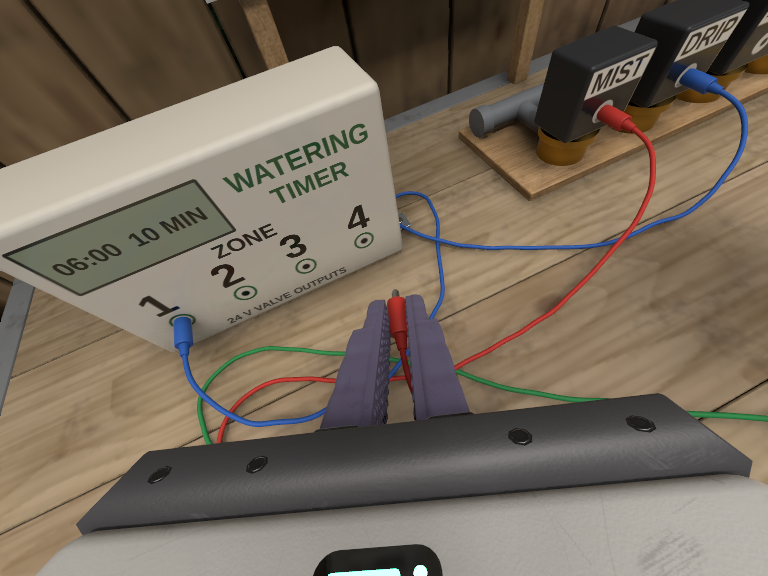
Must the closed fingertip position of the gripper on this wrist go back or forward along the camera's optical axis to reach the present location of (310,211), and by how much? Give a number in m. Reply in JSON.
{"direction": "forward", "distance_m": 0.037}

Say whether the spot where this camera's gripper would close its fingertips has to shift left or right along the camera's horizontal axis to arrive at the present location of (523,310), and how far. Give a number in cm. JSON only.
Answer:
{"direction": "right", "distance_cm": 11.7}

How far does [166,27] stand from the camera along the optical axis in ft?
1.085

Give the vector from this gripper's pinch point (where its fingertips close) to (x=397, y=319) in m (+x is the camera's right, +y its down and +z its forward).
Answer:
(-0.001, 0.003, -0.006)

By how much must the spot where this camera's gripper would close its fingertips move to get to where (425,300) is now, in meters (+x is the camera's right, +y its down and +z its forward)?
(0.031, -0.005, 0.091)

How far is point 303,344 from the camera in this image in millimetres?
293

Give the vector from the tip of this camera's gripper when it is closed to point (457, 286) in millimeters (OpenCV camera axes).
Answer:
(63, -19, 94)

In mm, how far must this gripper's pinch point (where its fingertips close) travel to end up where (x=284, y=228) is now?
117

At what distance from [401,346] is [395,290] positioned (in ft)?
0.139

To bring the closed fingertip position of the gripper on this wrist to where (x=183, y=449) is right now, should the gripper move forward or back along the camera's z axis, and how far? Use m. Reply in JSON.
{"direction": "back", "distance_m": 0.128}

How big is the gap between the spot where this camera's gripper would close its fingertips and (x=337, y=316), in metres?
0.112

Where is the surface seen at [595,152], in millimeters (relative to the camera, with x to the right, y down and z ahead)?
(243, -156, 354)

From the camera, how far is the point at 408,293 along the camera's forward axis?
1.003 ft

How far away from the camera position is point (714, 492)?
48 millimetres

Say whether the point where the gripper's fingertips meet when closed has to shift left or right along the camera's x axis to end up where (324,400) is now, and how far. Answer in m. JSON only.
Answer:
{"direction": "left", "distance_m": 0.060}

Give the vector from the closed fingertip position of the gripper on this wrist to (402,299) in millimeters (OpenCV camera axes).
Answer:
(3, -10, 4)

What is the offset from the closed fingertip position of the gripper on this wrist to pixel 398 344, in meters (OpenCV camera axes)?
(0.000, 0.019, -0.010)

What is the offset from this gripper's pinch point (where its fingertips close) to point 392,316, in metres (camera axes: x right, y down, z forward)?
(-0.004, 0.001, -0.003)

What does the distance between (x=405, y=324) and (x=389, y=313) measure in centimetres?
1.4
